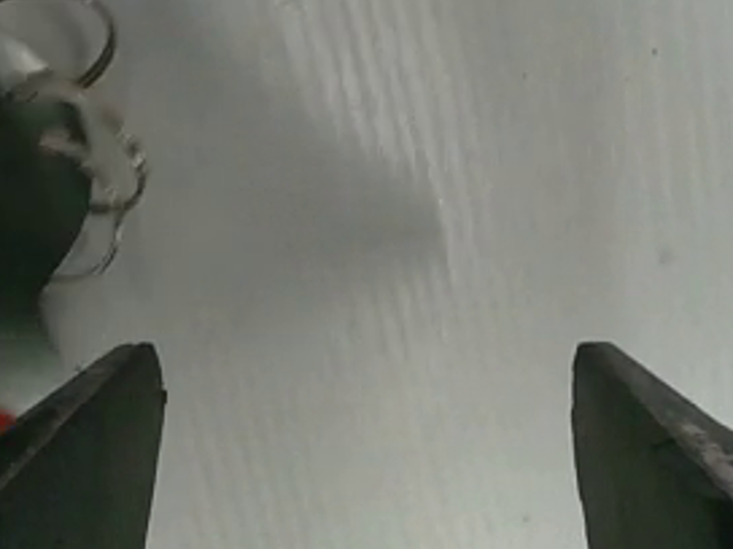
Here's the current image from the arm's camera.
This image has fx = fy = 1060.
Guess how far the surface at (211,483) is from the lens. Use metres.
about 0.172 m
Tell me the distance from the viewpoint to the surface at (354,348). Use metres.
about 0.171 m
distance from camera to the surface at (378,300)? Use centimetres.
about 17.0 cm
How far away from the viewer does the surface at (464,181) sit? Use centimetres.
about 16.7 cm
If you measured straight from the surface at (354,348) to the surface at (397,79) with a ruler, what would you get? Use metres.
about 0.044 m
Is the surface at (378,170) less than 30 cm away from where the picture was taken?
yes
